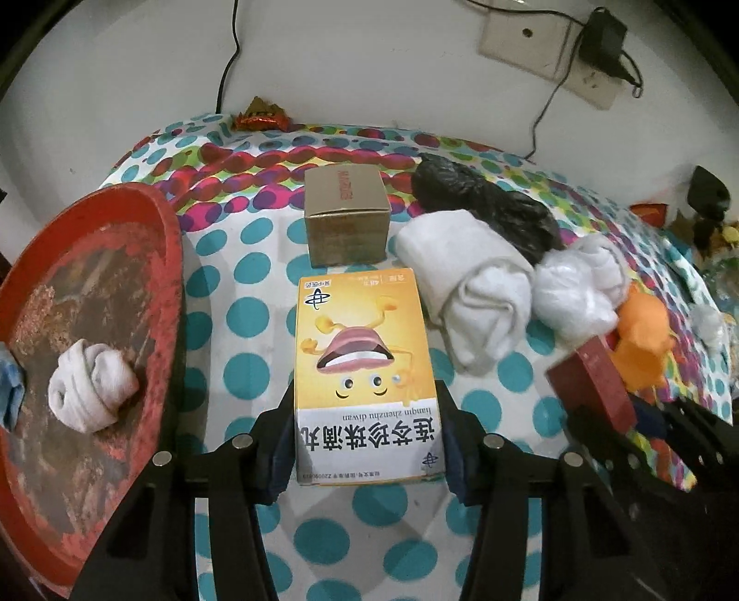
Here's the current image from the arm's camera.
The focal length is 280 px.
The depth of pixel [404, 517] is ten centimetres.
The segment joining pixel [182, 371] and pixel [587, 296] has a length of twenty-two centimetres.
Looking through the camera, pixel [556, 396] is about fourteen centimetres away.
The depth at pixel [257, 193] is twenty centimetres.
